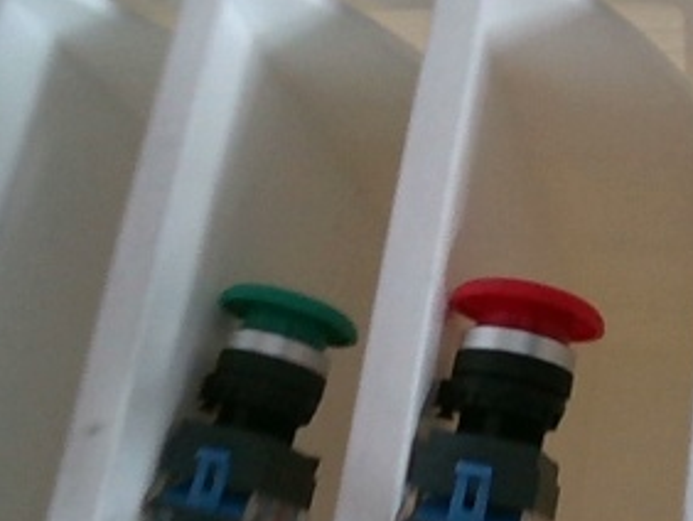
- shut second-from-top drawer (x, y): no shut second-from-top drawer in view
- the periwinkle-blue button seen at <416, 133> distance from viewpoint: not in view
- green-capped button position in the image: <259, 436>
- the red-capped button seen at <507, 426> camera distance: 21 centimetres
